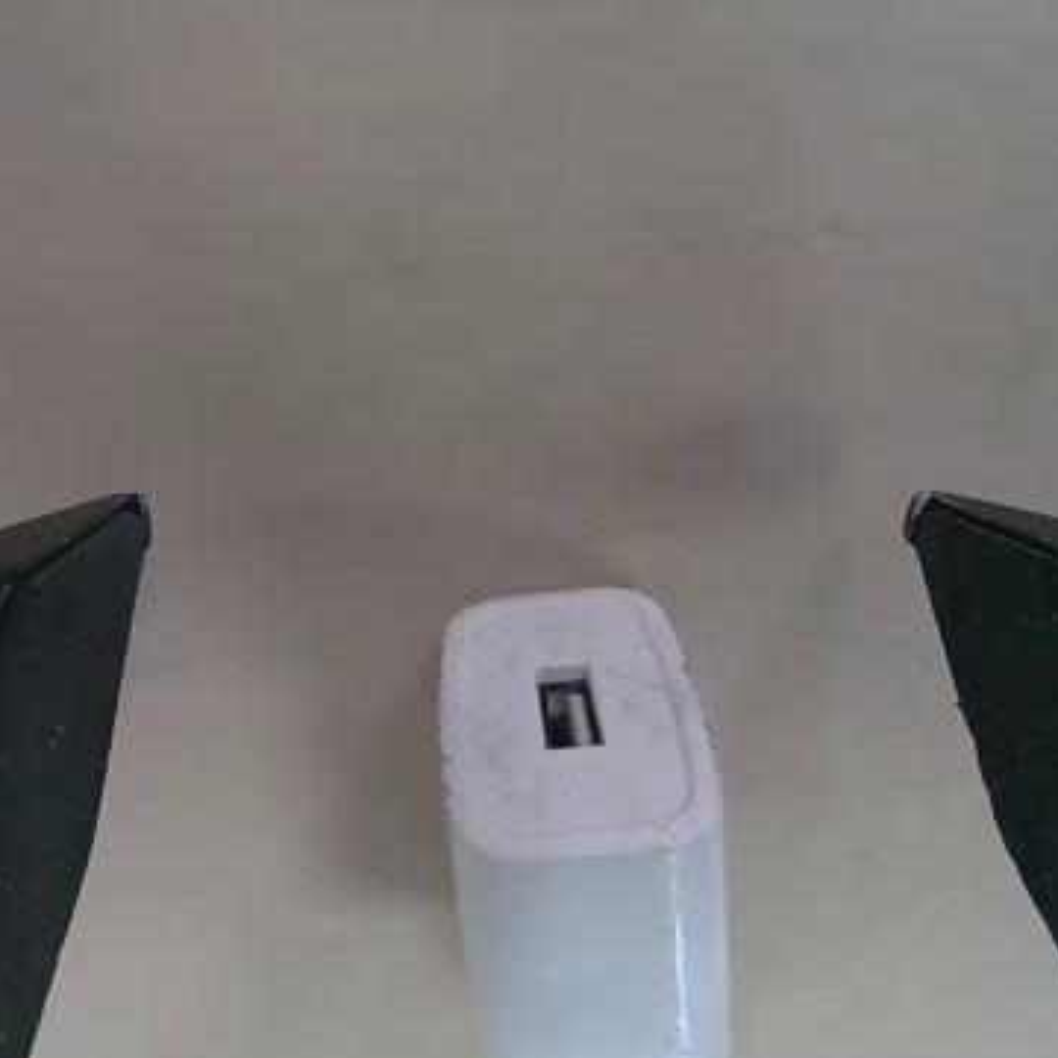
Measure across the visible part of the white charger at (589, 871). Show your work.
Physical size ≈ 2.1 cm
Opposite edges: (457, 879), (724, 863)
Size in pixels = √((724 − 457)² + (879 − 863)²) = 267 px
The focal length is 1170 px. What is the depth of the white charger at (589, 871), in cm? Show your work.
Distance = focal length × physical size / size in pixels = 1170 × 2.1 / 267 = 9.2 cm
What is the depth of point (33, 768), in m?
0.075
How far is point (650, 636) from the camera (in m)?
0.099
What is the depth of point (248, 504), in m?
0.107
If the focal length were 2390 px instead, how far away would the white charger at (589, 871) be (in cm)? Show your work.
Distance = focal length × physical size / size in pixels = 2390 × 2.1 / 267 = 18.8 cm
